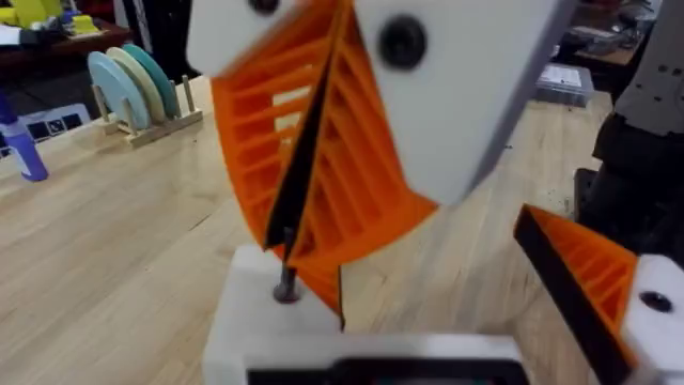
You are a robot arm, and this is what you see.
I want to know how far pixel <61, 296> is from the camera. Round it. Tell me briefly. That's 35 cm.
Checking: how far is pixel <493, 353> from pixel <70, 326>? Round it. Tell me briefly. It's about 36 cm.
What depth does the camera see the holder at <257, 321> at? Round it. Tell me briefly. It's 12 cm away.
